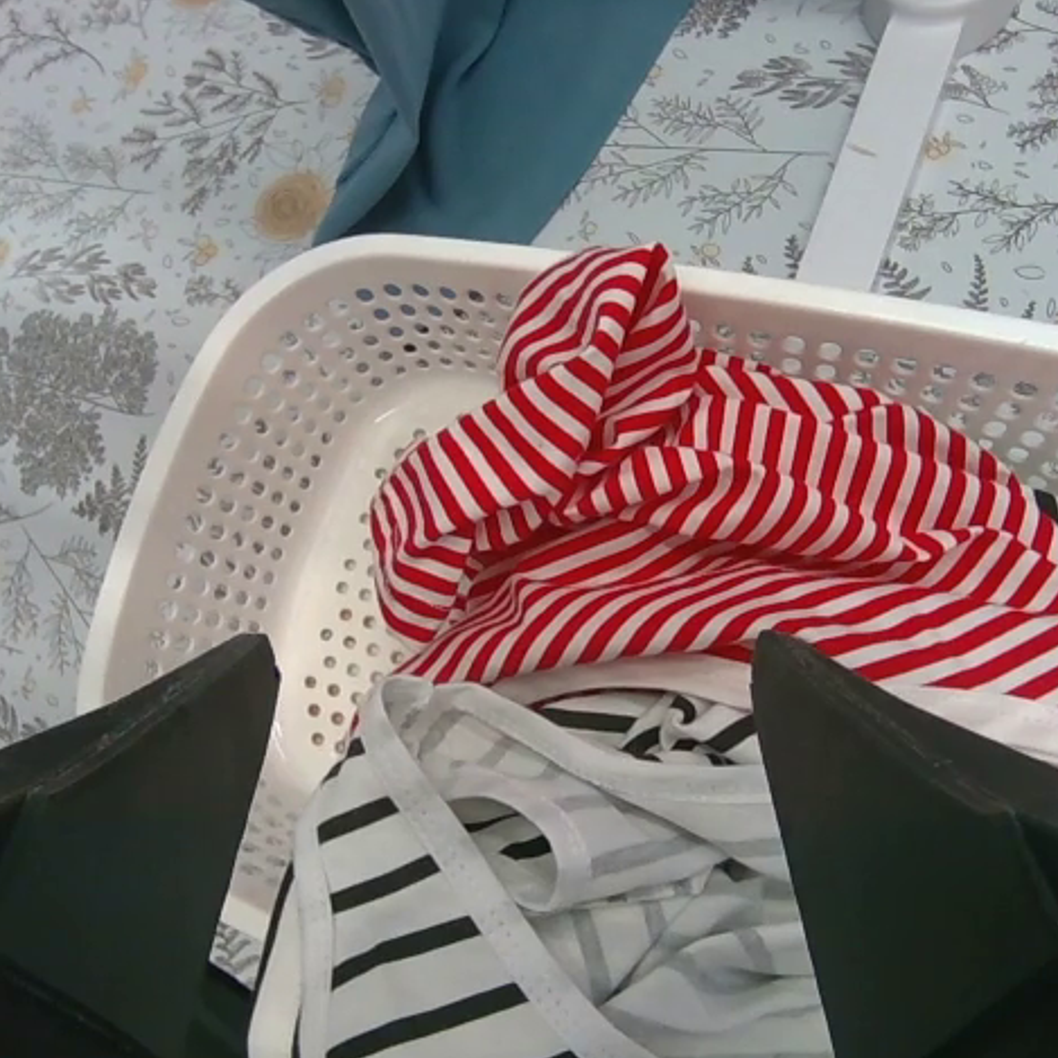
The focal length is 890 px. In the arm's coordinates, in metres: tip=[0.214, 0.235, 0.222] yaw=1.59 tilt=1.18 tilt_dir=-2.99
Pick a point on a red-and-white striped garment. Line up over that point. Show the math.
Red-and-white striped garment: at (657, 492)
Spot straight below the gripper: (648, 718)
Error right in the picture ≈ 0.008 m
Error up in the picture ≈ 0.063 m
Picture right, in the arm's axes = (cos(yaw), sin(yaw)) = (cos(1.59), sin(1.59)) = (-0.019, 1.000)
Picture up, in the arm's axes = (-sin(yaw), cos(yaw)) = (-1.000, -0.019)
Move = error right × picture right + error up × picture up = 0.008 × (-0.019, 1.000) + 0.063 × (-1.000, -0.019) = (-0.063, 0.007) m
New position = tip + move = (0.214, 0.235) + (-0.063, 0.007) = (0.151, 0.242) m
Distance to move = √((-0.063)² + 0.007²) = 0.063 m
Lined up already (within 0.02 m)? 0.063 ≥ 0.02, so no
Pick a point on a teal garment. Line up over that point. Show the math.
Teal garment: at (506, 86)
Spot straight below the gripper: (648, 718)
Error right in the picture ≈ -0.067 m
Error up in the picture ≈ 0.302 m
Picture right, in the arm's axes = (cos(yaw), sin(yaw)) = (cos(1.59), sin(1.59)) = (-0.019, 1.000)
Picture up, in the arm's axes = (-sin(yaw), cos(yaw)) = (-1.000, -0.019)
Move = error right × picture right + error up × picture up = -0.067 × (-0.019, 1.000) + 0.302 × (-1.000, -0.019) = (-0.301, -0.073) m
New position = tip + move = (0.214, 0.235) + (-0.301, -0.073) = (-0.087, 0.162) m
Distance to move = √((-0.301)² + (-0.073)²) = 0.310 m
Lined up already (within 0.02 m)? 0.310 ≥ 0.02, so no
